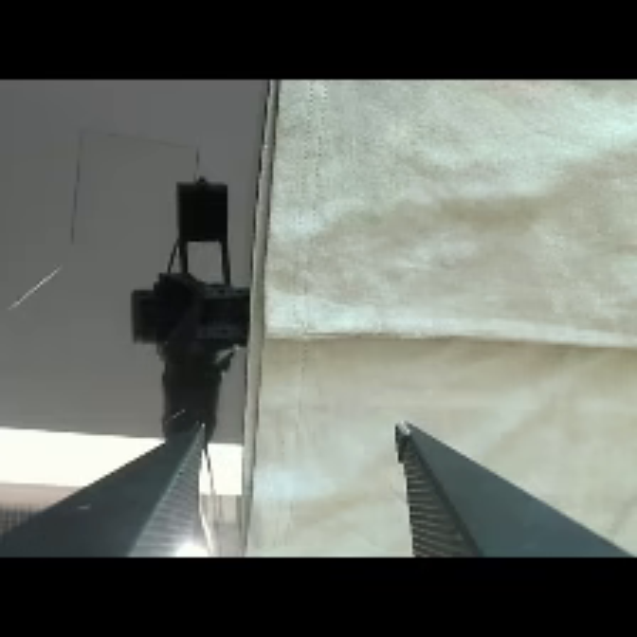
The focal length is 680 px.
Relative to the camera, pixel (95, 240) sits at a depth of 29.9 cm.
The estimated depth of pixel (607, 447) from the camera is 34.1 cm.
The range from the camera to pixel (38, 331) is 30.2 cm.
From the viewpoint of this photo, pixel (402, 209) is 30.8 cm away.
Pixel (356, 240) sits 30.6 cm from the camera.
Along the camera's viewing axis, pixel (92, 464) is 31.3 cm out.
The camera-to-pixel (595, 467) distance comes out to 34.2 cm.
